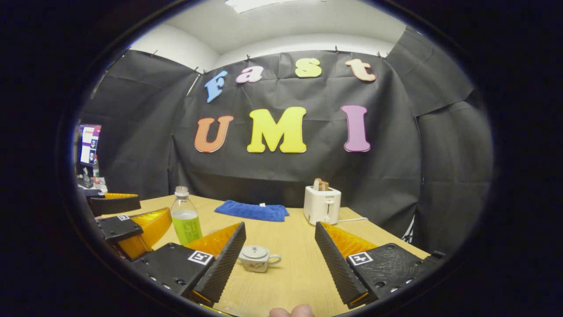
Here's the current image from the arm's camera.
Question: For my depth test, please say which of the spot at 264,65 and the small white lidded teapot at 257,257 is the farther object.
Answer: the spot at 264,65

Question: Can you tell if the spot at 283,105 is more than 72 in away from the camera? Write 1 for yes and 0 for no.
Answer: 0

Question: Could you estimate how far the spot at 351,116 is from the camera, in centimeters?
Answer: 68.4 cm

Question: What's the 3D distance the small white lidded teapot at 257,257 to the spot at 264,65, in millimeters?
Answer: 1389 mm

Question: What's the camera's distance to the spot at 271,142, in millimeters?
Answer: 828 mm

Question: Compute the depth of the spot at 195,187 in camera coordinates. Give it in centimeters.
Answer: 97.7 cm

